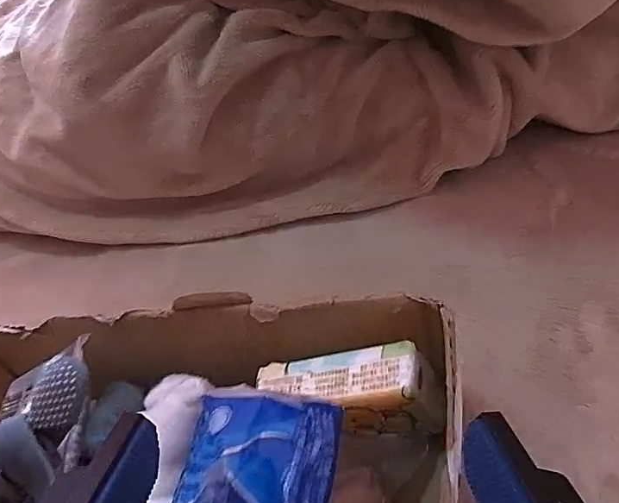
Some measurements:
[request] What's the distance to the spot at pixel [361, 374] from the camera position, in cm? Just the number.
[reply] 18.2
[request] which is nearer, the spot at pixel [289, 239] or the spot at pixel [67, 386]
[reply] spot at pixel [67, 386]
[request] depth check: the spot at pixel [452, 93] vs the spot at pixel [440, 320], which is farther
[reply] spot at pixel [452, 93]
[request] distance camera the spot at pixel [52, 1]
Use cm. Just the number.
[reply] 33.9
[request] Please compute the straight-line distance between the spot at pixel [361, 374] and the spot at pixel [440, 320]. Use cm. Just the number.
[reply] 3.3
[request] What depth does the camera see the spot at pixel [540, 167] at, in cm? Just the number.
[reply] 30.3
